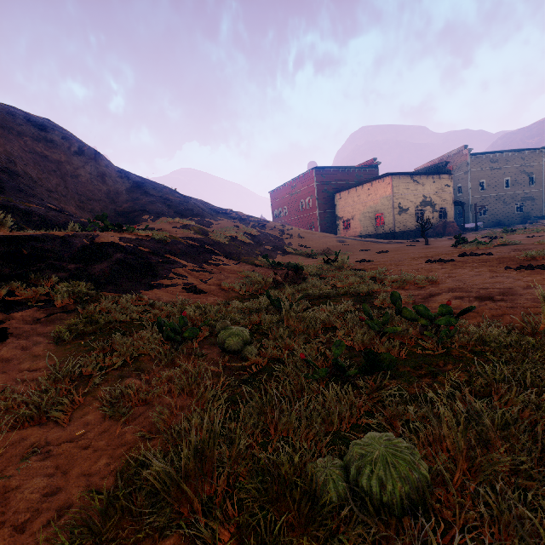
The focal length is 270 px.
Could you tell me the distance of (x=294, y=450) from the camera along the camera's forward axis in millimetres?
1455

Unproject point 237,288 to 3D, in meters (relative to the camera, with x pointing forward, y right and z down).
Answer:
(6.09, -0.79, 0.35)

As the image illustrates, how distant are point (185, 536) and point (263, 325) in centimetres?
233

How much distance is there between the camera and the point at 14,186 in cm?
958

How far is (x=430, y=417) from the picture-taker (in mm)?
1423

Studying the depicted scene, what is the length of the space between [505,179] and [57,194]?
55.5 meters

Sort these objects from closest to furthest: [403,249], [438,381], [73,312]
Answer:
[438,381] < [73,312] < [403,249]

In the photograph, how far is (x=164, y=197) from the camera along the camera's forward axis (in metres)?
19.3

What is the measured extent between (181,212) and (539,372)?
756 inches

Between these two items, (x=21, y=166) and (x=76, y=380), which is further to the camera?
(x=21, y=166)

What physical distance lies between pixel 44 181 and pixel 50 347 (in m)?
13.5

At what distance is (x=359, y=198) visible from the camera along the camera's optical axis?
34125 millimetres

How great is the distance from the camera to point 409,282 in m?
5.55

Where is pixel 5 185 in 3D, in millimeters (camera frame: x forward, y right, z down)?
(9273, -9085, -2970)

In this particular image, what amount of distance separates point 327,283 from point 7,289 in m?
5.68

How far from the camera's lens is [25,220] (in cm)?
717

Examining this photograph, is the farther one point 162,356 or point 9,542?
point 162,356

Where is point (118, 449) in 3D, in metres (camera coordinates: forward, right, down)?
(1.61, -0.91, 1.04)

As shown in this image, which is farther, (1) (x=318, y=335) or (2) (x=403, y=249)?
(2) (x=403, y=249)

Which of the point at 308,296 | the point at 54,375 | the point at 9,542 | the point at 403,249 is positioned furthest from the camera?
the point at 403,249

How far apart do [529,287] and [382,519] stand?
5.02 meters

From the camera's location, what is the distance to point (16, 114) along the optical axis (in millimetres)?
14141

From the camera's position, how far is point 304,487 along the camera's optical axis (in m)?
1.11
